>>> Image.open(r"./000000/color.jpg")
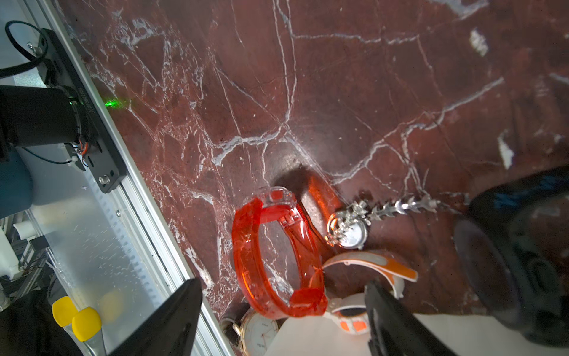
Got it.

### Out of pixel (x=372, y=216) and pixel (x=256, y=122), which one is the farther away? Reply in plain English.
Farther: pixel (x=256, y=122)

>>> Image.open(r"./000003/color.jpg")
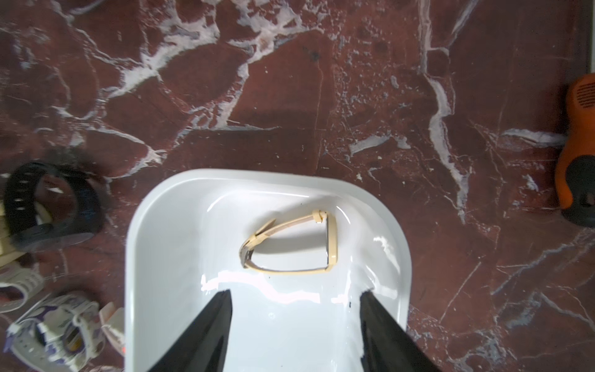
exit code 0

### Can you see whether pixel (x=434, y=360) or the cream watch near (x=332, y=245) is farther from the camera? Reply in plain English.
pixel (x=434, y=360)

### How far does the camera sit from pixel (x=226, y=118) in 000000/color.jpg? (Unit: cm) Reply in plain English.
Depth: 16.6cm.

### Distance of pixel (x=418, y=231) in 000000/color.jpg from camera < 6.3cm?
no

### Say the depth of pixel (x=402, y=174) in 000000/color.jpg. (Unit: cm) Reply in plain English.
Roughly 11.7cm.

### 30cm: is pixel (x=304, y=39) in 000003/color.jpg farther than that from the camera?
no

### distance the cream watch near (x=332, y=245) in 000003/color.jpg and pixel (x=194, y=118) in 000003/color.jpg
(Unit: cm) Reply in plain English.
Somewhere around 15.0cm.

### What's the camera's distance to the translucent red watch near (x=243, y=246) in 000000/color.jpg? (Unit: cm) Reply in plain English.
The depth is 11.3cm.

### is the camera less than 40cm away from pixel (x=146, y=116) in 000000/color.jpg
yes

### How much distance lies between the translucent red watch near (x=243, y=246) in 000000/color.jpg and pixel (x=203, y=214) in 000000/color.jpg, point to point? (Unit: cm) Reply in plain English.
Approximately 11.6cm.

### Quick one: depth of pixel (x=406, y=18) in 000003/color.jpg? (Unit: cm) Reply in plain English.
It's roughly 16.5cm from the lens.

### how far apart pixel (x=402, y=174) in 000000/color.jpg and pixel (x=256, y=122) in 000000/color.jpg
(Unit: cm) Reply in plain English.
Just about 10.4cm.

